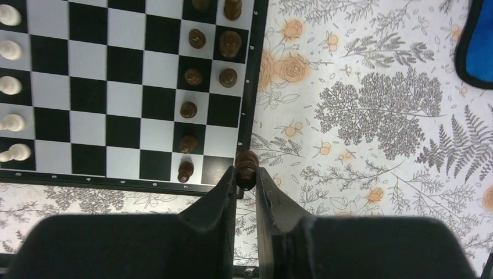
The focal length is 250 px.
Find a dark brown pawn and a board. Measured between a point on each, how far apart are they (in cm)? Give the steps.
Dark brown pawn: pixel (228, 77), depth: about 23.3 cm
Board: pixel (108, 56), depth: about 22.7 cm
Gap in the image plane: about 11.1 cm
Depth gap = 23.3 - 22.7 = 0.6 cm
Straight-line distance = sqrt(gap in the image plane^2 + depth gap^2) = sqrt(11.1^2 + 0.6^2) = 11.1 cm
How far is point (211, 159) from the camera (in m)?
0.259
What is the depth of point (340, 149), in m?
0.291
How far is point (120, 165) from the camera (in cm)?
25.0
